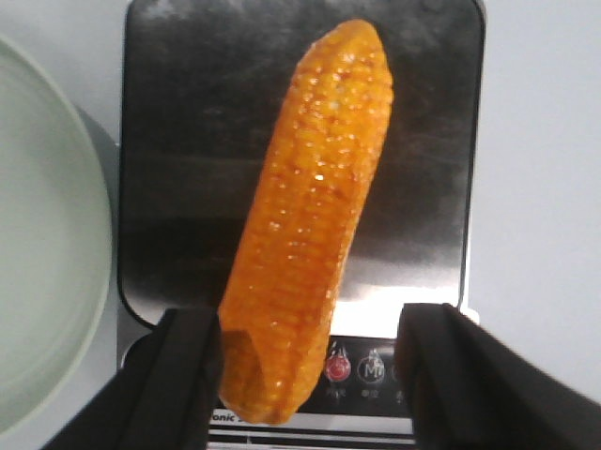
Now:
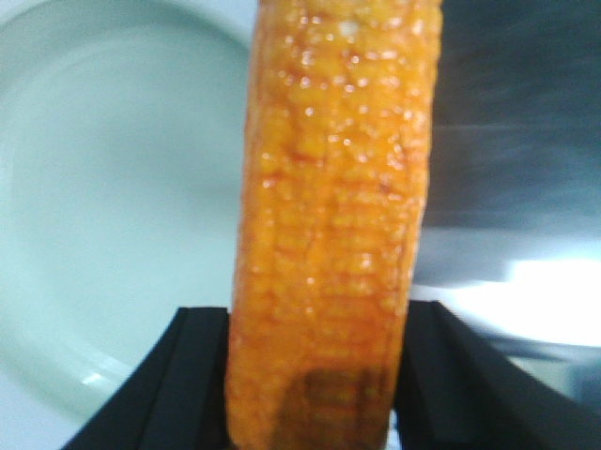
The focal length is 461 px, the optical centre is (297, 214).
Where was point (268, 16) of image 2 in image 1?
moved
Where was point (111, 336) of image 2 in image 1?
out of view
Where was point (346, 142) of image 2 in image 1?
moved
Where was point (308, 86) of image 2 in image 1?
moved
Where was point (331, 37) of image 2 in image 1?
moved
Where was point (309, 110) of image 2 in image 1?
moved
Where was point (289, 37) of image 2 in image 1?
moved
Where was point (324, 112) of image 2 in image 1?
moved
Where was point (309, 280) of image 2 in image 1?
moved
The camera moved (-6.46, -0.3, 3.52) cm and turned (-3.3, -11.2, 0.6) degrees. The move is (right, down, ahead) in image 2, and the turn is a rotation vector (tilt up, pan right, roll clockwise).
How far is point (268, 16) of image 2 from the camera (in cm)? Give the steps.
In image 1: it moved, so can't triangulate
Estimated depth ≈ 8.1 cm
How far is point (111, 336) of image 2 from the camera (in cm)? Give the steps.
In image 1: out of view, so can't triangulate
Estimated depth ≈ 22.6 cm
